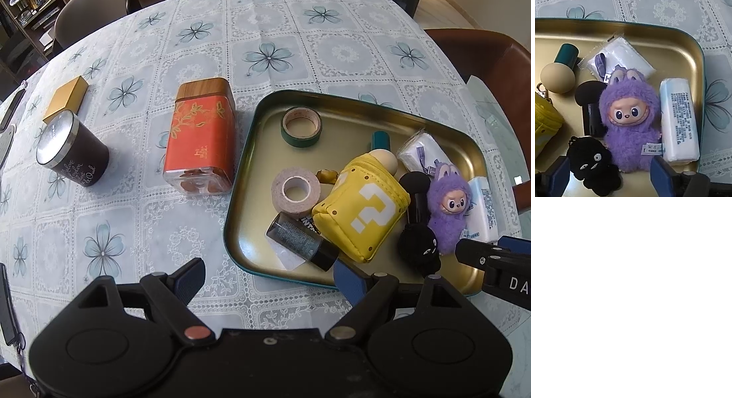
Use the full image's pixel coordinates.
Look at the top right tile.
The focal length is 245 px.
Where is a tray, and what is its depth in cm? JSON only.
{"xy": [692, 55], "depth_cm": 26.7}
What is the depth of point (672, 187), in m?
0.091
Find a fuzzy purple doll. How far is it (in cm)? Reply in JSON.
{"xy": [629, 117], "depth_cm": 21.4}
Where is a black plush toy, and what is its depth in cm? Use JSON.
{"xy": [593, 170], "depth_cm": 21.5}
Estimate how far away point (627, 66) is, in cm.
25.0
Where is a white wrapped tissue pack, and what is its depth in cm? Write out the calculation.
Pixel: (678, 121)
Opposite edges: (661, 122), (695, 120)
Size in pixels = √((695 − 661)² + (122 − 120)²) = 34 px
Physical size ≈ 3.0 cm
Depth = focal length × physical size ÷ size in pixels = 245 × 3.0 ÷ 34 = 21.6 cm
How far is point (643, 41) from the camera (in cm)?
28.3
